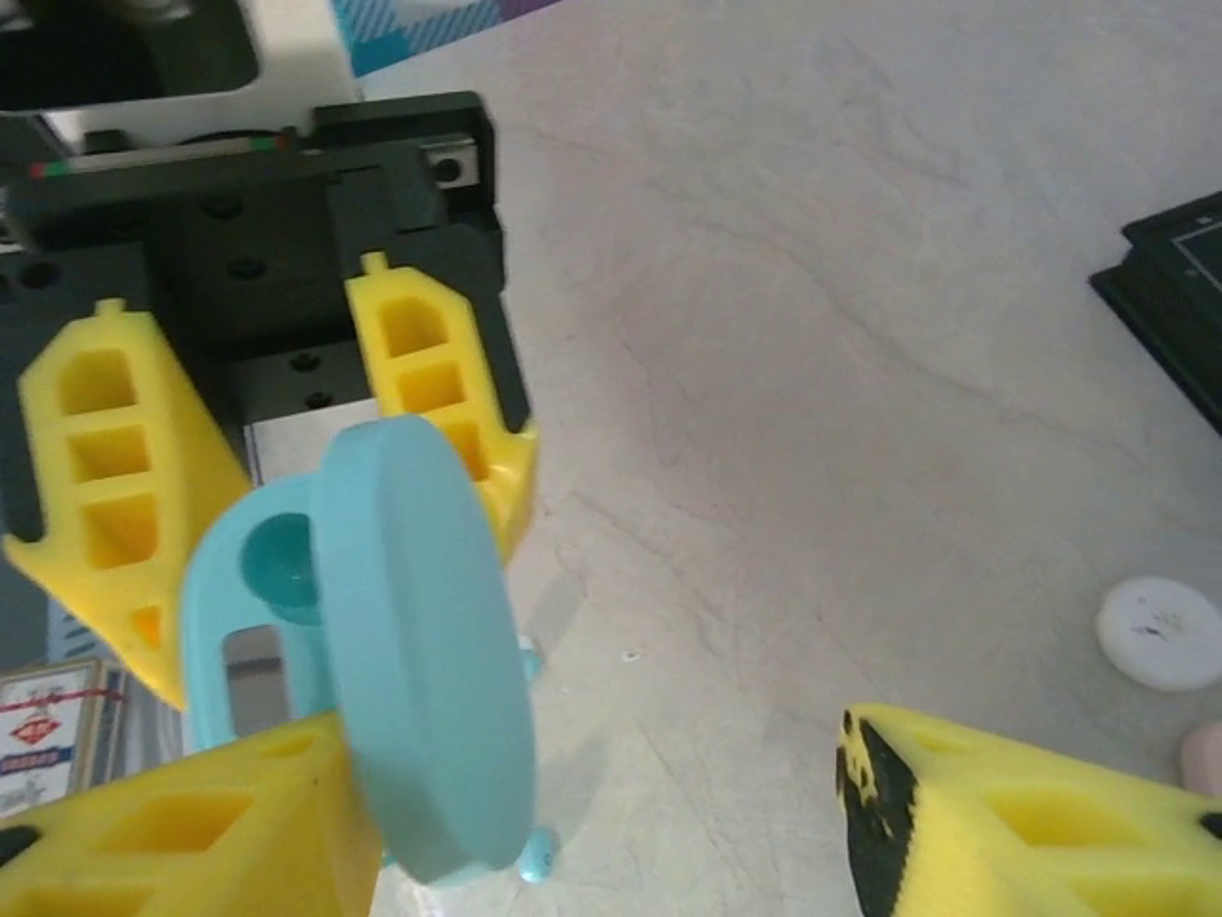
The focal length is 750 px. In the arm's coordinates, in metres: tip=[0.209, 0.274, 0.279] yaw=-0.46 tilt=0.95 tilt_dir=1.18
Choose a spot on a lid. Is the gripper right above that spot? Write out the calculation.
Lid: at (422, 652)
Going straight down, the gripper lands at: (668, 828)
Gap right in the image ≈ -0.019 m
Gap up in the image ≈ 0.007 m
Image right, in the arm's axes = (cos(yaw), sin(yaw)) = (cos(-0.46), sin(-0.46)) = (0.896, -0.444)
Image up, in the arm's axes = (-sin(yaw), cos(yaw)) = (0.444, 0.896)
Move = gap right * image right + gap up * image up = -0.019 * (0.896, -0.444) + 0.007 * (0.444, 0.896) = (-0.014, 0.015) m
Target = tip + move = (0.209, 0.274) + (-0.014, 0.015) = (0.195, 0.289) m
Distance to move = sqrt((-0.014)^2 + 0.015^2) = 0.021 m
Lined up (within 0.02 m)? 0.021 >= 0.02, so no
